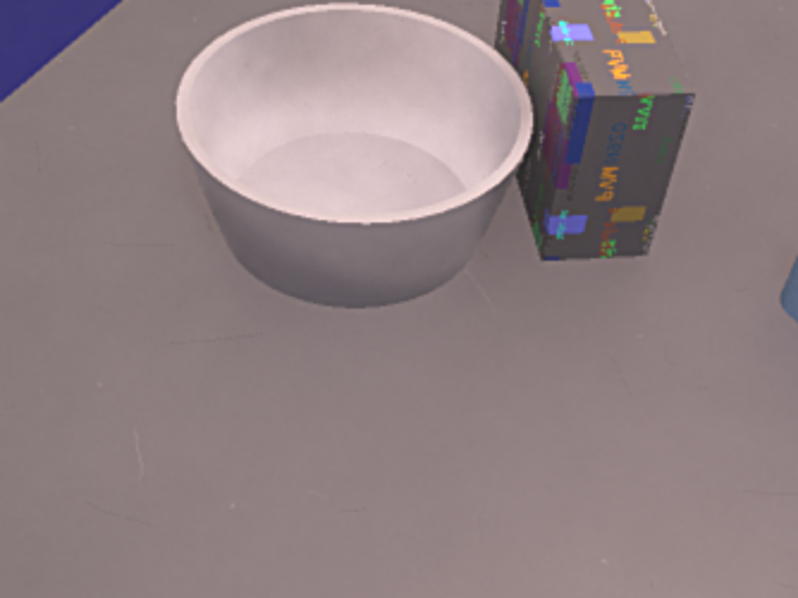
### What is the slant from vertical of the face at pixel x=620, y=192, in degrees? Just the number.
0

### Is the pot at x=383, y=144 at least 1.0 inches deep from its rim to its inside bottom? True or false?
true

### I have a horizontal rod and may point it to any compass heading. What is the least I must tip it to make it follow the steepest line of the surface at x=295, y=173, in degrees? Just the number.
0

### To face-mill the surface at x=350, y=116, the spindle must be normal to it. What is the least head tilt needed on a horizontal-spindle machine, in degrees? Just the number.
15

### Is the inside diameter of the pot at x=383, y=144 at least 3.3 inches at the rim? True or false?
true

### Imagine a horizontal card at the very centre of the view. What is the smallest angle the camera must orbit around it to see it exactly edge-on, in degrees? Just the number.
46

